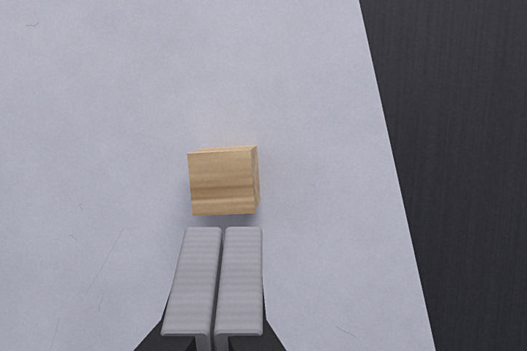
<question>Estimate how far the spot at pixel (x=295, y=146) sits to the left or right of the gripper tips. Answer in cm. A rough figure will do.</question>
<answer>2 to the right</answer>
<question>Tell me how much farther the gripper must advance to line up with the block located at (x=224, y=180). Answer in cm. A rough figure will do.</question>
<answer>3</answer>
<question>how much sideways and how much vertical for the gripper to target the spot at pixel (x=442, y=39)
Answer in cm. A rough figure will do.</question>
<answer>7 to the right / 4 up</answer>
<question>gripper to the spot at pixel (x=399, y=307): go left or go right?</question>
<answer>right</answer>
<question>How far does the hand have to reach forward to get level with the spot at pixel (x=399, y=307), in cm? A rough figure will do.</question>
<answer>3</answer>
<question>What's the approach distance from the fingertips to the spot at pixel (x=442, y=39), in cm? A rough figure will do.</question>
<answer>7</answer>
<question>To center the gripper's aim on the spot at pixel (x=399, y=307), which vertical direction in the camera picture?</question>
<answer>down</answer>
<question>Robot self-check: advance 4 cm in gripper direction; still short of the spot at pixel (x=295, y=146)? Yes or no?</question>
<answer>Yes.</answer>
